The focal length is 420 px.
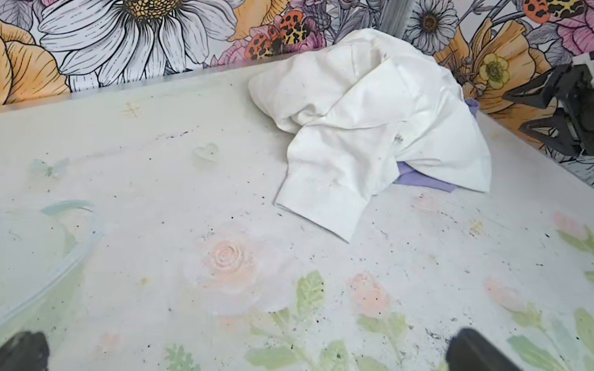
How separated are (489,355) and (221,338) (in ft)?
1.097

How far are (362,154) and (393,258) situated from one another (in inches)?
4.94

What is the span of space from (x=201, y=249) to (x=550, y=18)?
68.7cm

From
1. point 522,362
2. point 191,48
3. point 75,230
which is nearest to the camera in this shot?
point 75,230

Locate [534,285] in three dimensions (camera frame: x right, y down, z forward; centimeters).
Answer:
(26.6, 10.1, 53.3)

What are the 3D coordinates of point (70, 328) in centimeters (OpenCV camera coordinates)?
(-20.0, 11.6, 36.5)

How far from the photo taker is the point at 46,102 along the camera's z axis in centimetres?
55.5

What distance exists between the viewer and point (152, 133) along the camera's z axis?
0.553 m

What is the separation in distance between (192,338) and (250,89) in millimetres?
378

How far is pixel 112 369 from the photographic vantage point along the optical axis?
35.4 cm

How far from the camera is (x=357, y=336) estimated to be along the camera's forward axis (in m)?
0.433

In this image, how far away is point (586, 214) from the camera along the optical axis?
2.130 ft

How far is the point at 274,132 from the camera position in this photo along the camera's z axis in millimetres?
616

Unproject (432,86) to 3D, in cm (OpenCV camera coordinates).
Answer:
(19.2, -13.7, 61.8)

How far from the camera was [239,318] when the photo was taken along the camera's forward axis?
0.412 m

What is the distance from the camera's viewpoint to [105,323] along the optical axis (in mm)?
376

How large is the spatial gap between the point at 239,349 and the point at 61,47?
45.5 centimetres

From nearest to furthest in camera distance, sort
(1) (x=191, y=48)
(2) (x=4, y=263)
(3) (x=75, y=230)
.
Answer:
(2) (x=4, y=263), (3) (x=75, y=230), (1) (x=191, y=48)

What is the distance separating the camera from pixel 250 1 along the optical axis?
2.275ft

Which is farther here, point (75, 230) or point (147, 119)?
point (147, 119)

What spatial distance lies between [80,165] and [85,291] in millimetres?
166

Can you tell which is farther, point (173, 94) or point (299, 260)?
point (173, 94)
